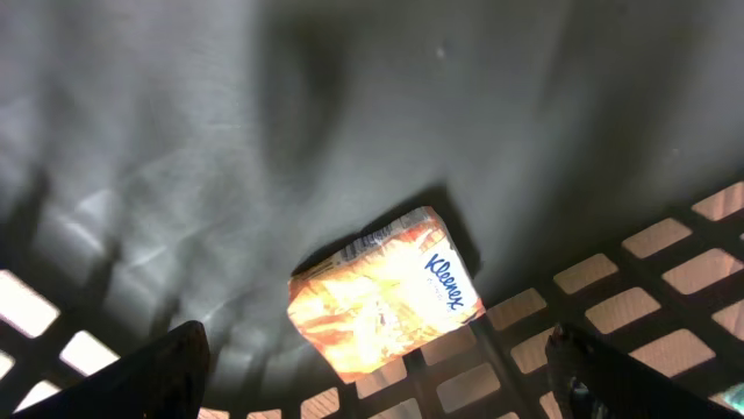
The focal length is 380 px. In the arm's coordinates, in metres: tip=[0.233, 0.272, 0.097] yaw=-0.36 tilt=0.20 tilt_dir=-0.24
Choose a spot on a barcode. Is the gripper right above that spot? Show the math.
Barcode: pixel (373, 239)
Where the gripper would land: (337, 210)
Error right in the image ≈ 0.013 m
Error up in the image ≈ -0.010 m
Image right, in the arm's axes = (cos(yaw), sin(yaw)) = (cos(-0.36), sin(-0.36)) = (0.936, -0.352)
Image up, in the arm's axes = (-sin(yaw), cos(yaw)) = (0.352, 0.936)
Move = error right × image right + error up × image up = 0.013 × (0.936, -0.352) + (-0.010) × (0.352, 0.936) = (0.009, -0.014) m
New position = tip + move = (0.233, 0.272) + (0.009, -0.014) = (0.242, 0.258) m
Length of the move = √(0.009² + (-0.014)²) = 0.017 m
Lined up (within 0.02 m)? 0.017 < 0.02, so yes
